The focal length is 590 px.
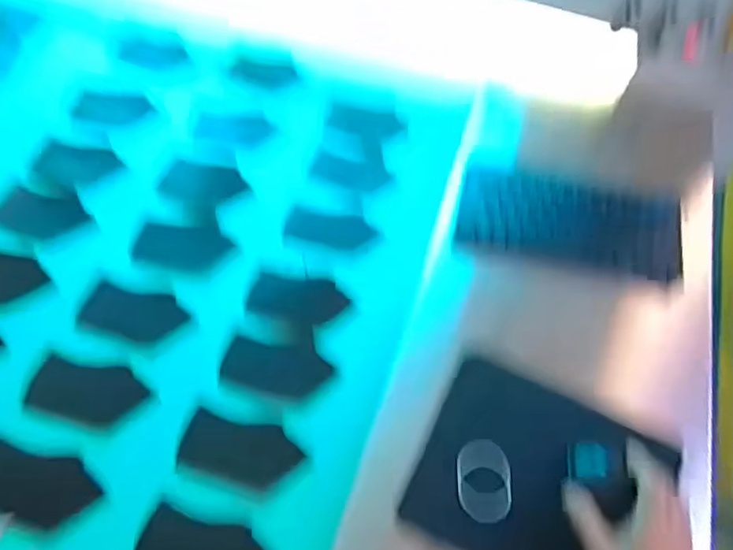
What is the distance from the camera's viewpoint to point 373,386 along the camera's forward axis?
639 millimetres

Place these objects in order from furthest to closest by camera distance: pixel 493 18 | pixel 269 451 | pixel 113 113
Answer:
1. pixel 493 18
2. pixel 113 113
3. pixel 269 451

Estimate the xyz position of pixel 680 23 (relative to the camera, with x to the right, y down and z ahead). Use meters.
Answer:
(0.442, -0.354, 0.833)

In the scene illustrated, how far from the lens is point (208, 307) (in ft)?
2.277

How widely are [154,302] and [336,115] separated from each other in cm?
39.0

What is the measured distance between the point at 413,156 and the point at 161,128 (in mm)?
354

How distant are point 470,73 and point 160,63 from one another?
514mm

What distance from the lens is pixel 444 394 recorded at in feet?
2.027

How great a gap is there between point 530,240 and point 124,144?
56.0cm

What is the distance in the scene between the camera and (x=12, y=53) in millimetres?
900

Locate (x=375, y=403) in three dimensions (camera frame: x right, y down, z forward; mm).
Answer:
(10, 136, 629)

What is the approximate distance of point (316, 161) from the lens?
0.830 metres

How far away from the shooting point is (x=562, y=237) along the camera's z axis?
2.444 feet

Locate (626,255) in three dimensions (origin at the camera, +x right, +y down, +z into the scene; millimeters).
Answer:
(323, -24, 734)

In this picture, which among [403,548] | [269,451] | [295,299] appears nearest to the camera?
[403,548]

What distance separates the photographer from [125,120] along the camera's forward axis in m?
0.842

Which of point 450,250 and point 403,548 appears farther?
point 450,250

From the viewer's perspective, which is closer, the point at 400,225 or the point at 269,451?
the point at 269,451

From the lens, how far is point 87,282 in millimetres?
705

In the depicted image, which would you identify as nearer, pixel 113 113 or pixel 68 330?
pixel 68 330

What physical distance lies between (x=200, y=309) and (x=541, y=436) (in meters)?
0.401

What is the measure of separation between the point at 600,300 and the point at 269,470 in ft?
1.445

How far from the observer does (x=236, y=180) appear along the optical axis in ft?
2.606
